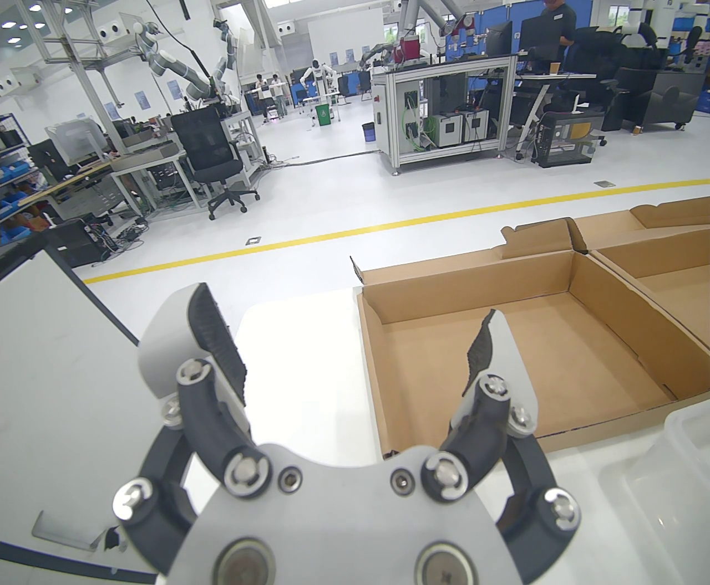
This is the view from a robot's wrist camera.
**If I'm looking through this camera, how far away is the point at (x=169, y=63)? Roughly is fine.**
around 8 feet

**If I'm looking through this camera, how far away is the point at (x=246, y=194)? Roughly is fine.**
around 11 feet

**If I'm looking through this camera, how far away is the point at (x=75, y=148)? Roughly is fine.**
around 10 feet

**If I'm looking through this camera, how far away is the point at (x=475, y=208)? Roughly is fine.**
around 7 feet

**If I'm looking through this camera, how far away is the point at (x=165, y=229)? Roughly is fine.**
around 10 feet

